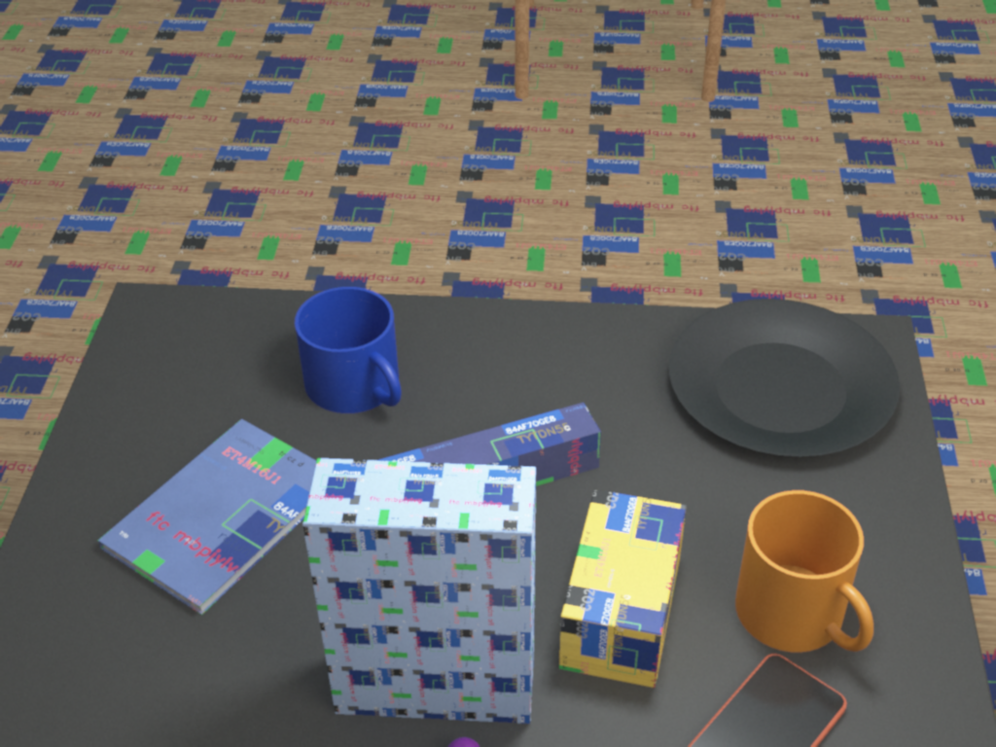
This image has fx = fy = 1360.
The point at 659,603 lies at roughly 100.4cm from the camera.
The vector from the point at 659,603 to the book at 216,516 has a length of 38.7cm.
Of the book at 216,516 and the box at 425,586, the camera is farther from the book.
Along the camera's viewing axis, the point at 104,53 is 293.2cm out.
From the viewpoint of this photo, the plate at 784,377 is 126.9cm away.
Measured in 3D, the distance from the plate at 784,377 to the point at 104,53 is 212.0cm.
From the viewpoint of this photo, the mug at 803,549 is 109.2cm away.
